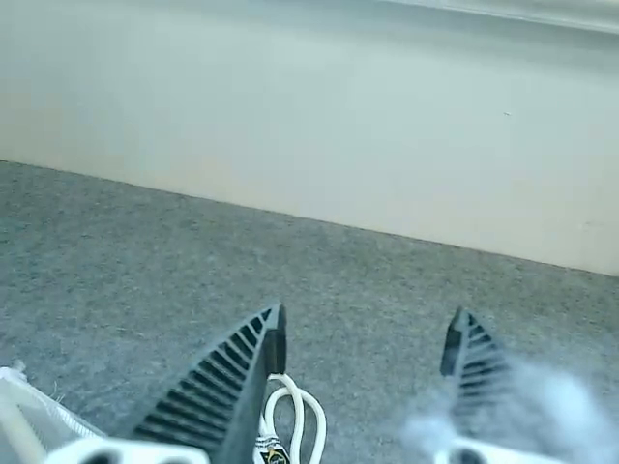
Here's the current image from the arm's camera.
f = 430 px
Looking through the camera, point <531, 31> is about 415 millimetres away.
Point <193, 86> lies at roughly 487 millimetres from the camera.
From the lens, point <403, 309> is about 406 millimetres away.
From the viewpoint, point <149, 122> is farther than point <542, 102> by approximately 68 millimetres.
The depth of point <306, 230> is 507 millimetres.
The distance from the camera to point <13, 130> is 544 millimetres.
